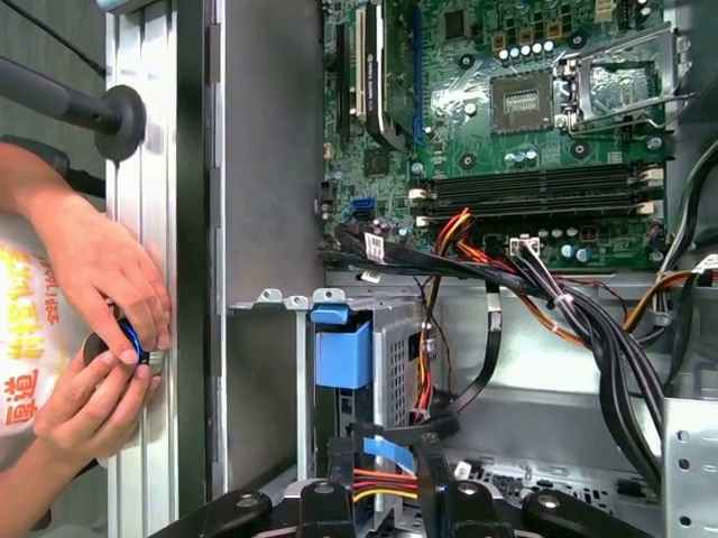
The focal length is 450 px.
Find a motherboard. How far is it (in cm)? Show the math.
Pixel: (514, 111)
Edge pixels: (324, 136), (669, 136)
Apparent size = 669 - 324 = 345 px
Physical size ≈ 24.5 cm
Distance = focal length * physical size / apparent size = 450 * 24.5 / 345 = 32.0 cm
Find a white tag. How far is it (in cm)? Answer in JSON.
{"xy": [373, 241], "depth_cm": 27.6}
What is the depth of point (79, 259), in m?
0.431
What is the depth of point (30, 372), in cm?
54.8
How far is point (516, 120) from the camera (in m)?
0.313
